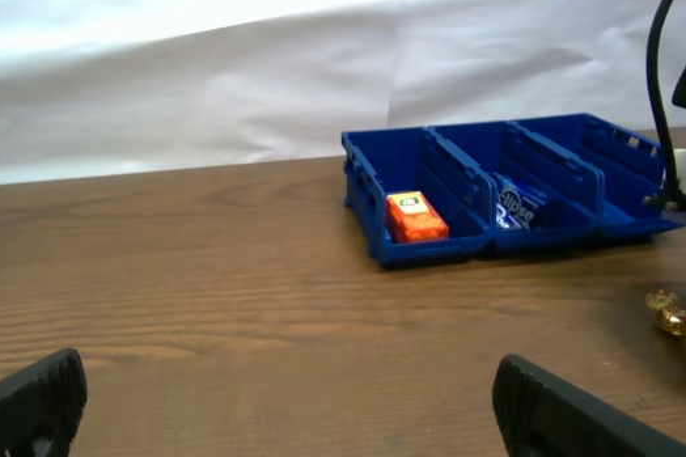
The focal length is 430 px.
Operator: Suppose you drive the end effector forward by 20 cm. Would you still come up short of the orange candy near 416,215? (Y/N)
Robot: Y
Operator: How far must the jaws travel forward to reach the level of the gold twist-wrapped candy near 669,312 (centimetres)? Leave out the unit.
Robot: 20.1
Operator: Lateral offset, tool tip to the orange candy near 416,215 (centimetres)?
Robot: right: 10.7
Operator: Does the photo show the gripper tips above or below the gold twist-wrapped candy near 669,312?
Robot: below
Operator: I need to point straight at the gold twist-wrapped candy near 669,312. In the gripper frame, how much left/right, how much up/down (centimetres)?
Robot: right: 28.0 and down: 12.8
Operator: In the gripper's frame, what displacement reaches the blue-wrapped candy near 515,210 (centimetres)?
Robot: right: 21.0, down: 10.1 and forward: 32.1
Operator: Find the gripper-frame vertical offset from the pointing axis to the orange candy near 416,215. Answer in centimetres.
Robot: down: 9.5
